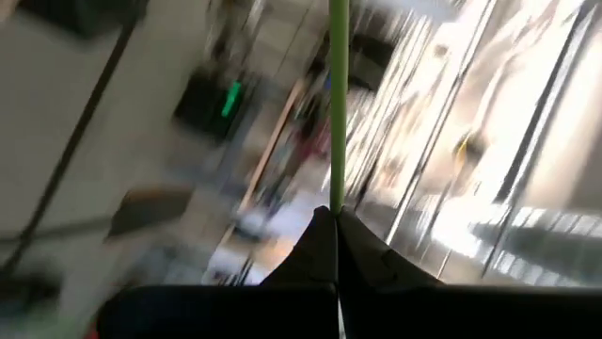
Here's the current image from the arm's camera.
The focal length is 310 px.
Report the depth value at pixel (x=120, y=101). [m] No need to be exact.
roughly 1.88 m
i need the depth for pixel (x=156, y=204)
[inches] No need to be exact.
roughly 118 in
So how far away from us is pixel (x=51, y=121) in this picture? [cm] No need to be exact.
roughly 146 cm
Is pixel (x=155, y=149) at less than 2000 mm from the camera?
no
